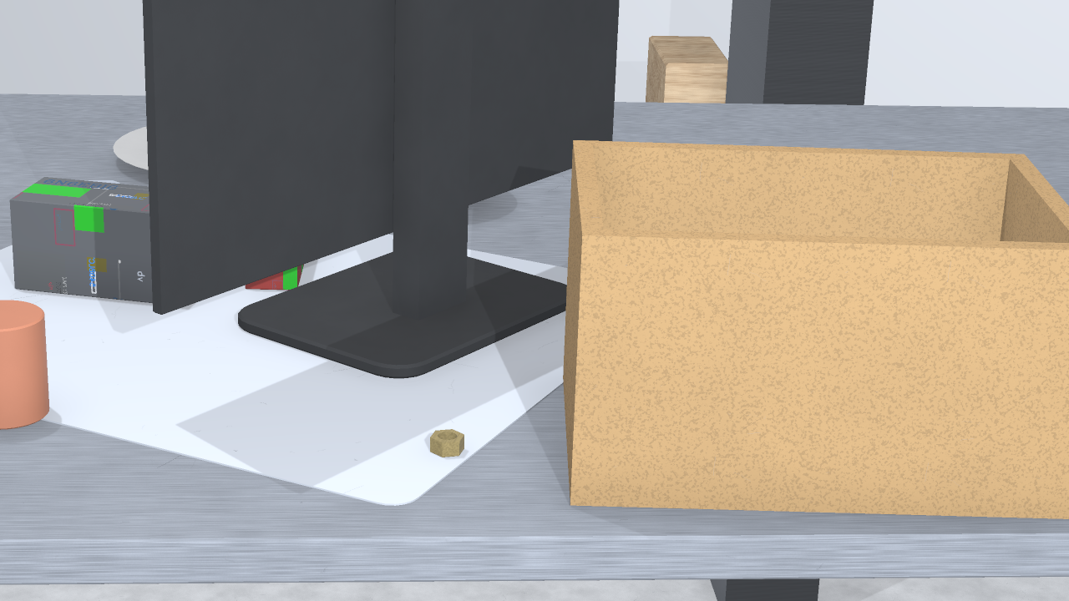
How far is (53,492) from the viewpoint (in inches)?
47.06

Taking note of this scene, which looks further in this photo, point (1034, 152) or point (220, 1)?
point (1034, 152)

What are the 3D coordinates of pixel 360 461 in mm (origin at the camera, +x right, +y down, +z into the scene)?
(-108, 100, 1248)

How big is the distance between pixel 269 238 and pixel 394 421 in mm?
152

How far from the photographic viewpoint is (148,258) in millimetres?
1484

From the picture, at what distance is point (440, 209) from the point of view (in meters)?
1.443

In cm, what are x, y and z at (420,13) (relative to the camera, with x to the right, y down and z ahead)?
(-7.8, -19.7, 137.8)

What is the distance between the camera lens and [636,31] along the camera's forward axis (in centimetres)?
416.2

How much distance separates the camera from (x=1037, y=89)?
3.794 metres

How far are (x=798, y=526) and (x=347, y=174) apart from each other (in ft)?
1.362

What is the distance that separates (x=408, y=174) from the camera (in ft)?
4.667

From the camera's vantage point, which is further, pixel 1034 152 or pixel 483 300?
pixel 1034 152

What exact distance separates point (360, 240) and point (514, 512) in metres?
0.306

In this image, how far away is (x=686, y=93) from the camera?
2828mm

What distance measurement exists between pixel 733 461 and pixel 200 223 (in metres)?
0.374

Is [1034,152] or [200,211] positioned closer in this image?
[200,211]

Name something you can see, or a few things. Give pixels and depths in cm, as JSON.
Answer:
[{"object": "nut", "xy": [447, 442], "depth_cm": 125.5}]

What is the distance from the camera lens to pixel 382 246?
1.637m
